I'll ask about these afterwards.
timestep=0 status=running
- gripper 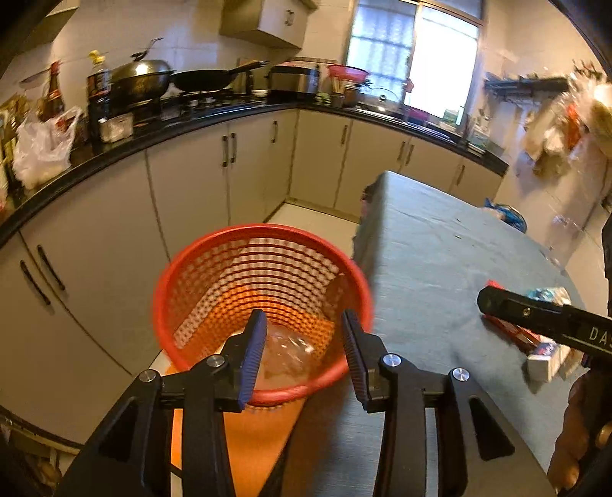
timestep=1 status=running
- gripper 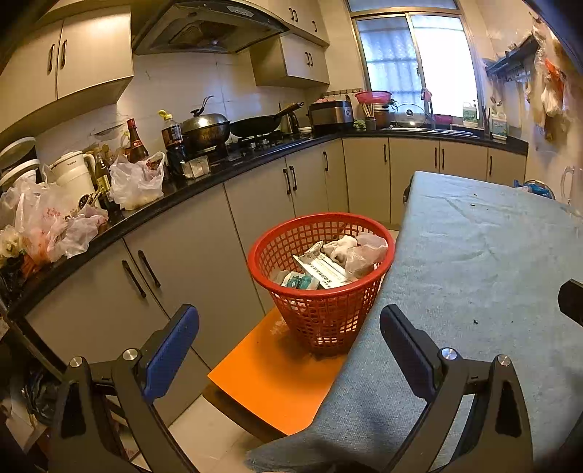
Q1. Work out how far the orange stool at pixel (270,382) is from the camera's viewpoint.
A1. approx. 31 cm

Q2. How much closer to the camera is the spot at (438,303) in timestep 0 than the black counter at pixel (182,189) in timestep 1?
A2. 37 cm

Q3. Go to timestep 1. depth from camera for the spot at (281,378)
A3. approx. 32 cm

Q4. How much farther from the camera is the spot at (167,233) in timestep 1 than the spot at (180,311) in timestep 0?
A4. 37 cm

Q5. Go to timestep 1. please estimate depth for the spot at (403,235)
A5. approx. 30 cm

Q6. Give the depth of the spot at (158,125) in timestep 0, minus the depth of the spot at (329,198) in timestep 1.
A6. -96 cm

